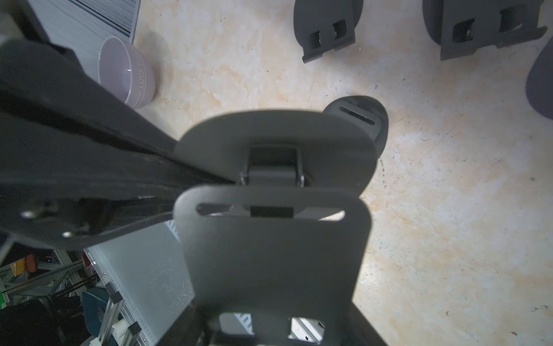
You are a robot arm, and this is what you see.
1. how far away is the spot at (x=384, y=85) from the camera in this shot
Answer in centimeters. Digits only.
21.7
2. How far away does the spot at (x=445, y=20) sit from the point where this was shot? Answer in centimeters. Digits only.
17.5
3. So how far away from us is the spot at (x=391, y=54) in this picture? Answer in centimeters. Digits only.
21.0
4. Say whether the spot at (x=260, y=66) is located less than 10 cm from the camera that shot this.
No
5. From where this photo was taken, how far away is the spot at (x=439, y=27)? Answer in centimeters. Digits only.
18.1
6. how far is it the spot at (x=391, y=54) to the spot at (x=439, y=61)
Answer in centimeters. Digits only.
4.4
